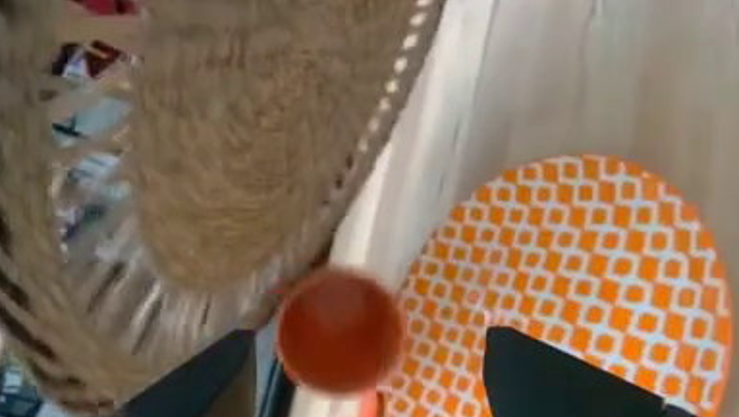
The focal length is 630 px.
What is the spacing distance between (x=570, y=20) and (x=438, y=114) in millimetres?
121

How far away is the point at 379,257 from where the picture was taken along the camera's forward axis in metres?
0.504

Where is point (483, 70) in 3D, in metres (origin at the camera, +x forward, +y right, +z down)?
(0.496, 0.086, -0.105)

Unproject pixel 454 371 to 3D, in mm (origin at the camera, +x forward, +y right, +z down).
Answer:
(391, 53, 102)

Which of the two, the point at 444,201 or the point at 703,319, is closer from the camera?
the point at 703,319

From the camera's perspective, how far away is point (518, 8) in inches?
19.37

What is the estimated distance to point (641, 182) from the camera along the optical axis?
13.51 inches

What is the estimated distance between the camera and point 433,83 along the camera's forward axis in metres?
0.540

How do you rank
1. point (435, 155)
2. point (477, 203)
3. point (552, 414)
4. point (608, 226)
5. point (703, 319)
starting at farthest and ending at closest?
point (435, 155), point (477, 203), point (608, 226), point (703, 319), point (552, 414)

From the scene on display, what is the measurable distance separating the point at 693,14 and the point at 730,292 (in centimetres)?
16.9

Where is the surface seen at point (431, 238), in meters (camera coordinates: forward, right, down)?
(0.454, 0.043, 0.022)

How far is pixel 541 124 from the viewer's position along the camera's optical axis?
1.394ft

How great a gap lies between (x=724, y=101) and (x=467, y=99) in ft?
0.646

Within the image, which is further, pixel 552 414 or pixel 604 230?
pixel 604 230

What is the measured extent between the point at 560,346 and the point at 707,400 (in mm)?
81

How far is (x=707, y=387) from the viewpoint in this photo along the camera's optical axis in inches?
10.89

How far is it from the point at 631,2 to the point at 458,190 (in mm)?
160

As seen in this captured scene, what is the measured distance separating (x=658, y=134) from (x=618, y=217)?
0.051 meters

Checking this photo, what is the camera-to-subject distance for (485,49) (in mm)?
504

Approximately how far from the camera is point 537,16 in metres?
0.473

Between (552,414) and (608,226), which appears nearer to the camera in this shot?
(552,414)

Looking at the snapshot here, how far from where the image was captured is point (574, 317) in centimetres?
34.5

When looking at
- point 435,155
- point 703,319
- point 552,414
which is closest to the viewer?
point 552,414
